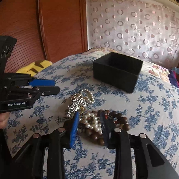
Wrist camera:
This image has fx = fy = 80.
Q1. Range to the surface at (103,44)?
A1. Close to 200.0 cm.

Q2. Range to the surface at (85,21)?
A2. Close to 170.9 cm.

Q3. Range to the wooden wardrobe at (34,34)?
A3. Close to 58.9 cm.

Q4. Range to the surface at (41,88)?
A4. Close to 13.0 cm.

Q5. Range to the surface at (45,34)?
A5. Close to 67.0 cm.

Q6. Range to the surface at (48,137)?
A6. Close to 6.1 cm.

